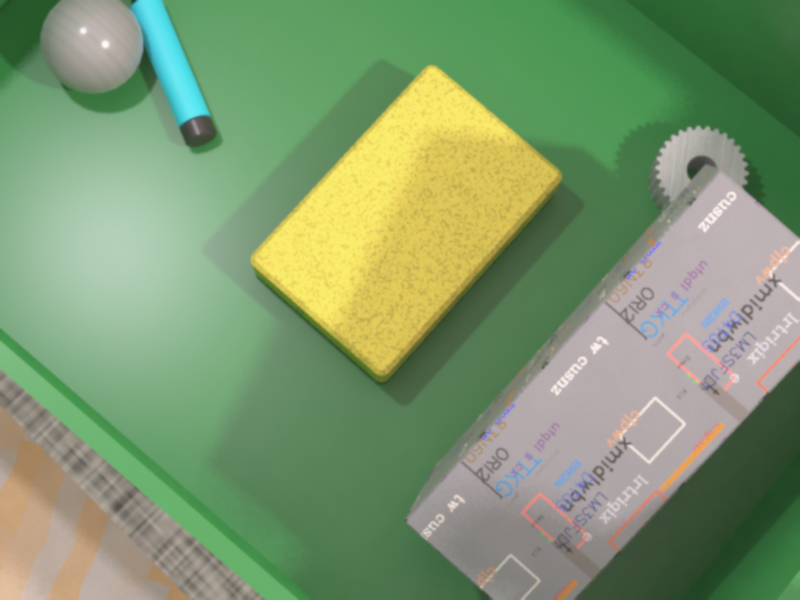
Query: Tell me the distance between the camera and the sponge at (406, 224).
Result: The sponge at (406, 224) has a depth from the camera of 0.660m.
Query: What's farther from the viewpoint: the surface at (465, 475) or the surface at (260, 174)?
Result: As for the surface at (465, 475) and the surface at (260, 174), the farther away is the surface at (260, 174).
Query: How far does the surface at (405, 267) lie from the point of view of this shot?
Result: The surface at (405, 267) sits 0.657m from the camera.
